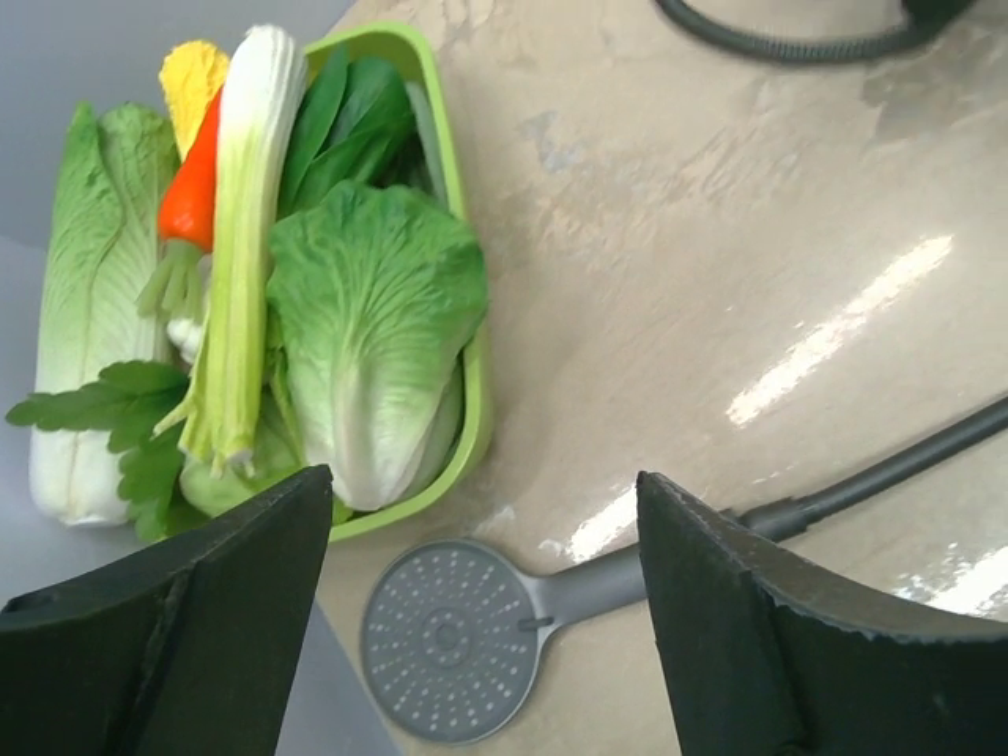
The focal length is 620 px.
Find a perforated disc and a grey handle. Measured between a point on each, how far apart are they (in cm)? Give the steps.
Perforated disc: at (449, 657), depth: about 37.0 cm
Grey handle: at (607, 583), depth: about 36.1 cm
Offset across the image: about 10.5 cm
Depth offset = 37.0 - 36.1 = 0.9 cm
Straight-line distance = sqrt(offset across the image^2 + depth offset^2) = sqrt(10.5^2 + 0.9^2) = 10.5 cm
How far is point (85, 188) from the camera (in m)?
0.410
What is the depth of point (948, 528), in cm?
31.8
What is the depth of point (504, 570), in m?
0.374
